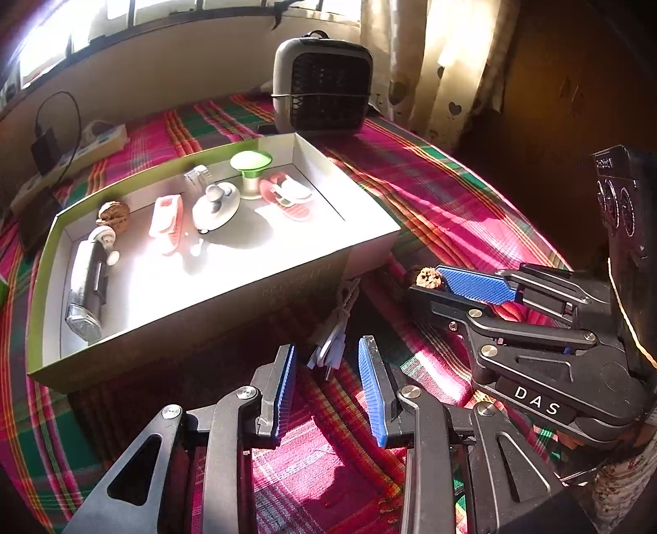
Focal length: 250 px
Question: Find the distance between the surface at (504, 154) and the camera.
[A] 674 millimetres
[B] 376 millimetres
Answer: A

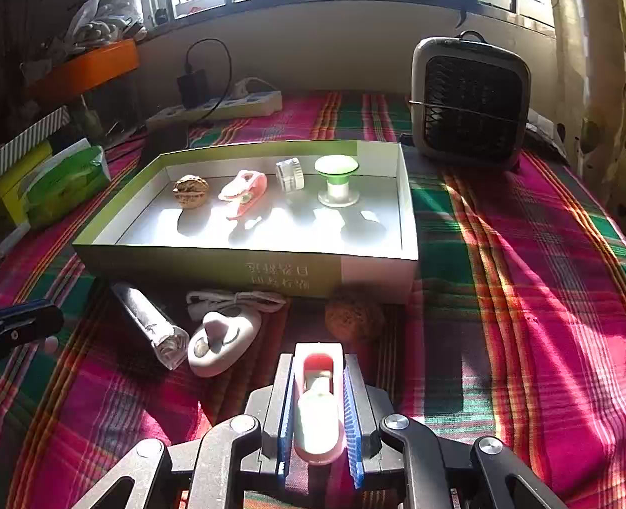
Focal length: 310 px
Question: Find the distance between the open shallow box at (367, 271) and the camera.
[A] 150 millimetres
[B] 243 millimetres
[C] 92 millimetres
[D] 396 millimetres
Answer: A

